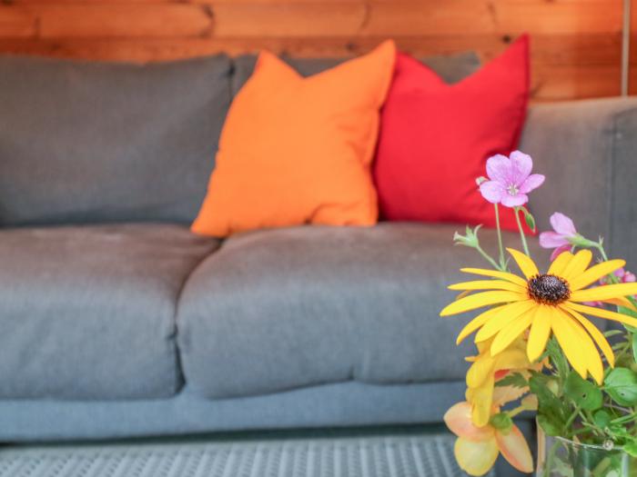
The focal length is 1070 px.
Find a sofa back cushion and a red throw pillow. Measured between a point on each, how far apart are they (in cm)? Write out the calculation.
Sofa back cushion: pixel (319, 64), depth ≈ 293.6 cm
Red throw pillow: pixel (449, 139), depth ≈ 260.5 cm
Gap across the image ≈ 39.2 cm
Depth gap = 293.6 − 260.5 = 33.1 cm
Total distance = √(gap across the image² + depth gap²) = √(39.2² + 33.1²) = 51.3 cm
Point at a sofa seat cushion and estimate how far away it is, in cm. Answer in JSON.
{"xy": [325, 310], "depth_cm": 219.9}
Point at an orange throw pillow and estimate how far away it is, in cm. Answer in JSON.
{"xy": [298, 148], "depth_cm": 265.6}
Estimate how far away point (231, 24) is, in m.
3.401
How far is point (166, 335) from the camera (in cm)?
220.7
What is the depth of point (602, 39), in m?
3.520
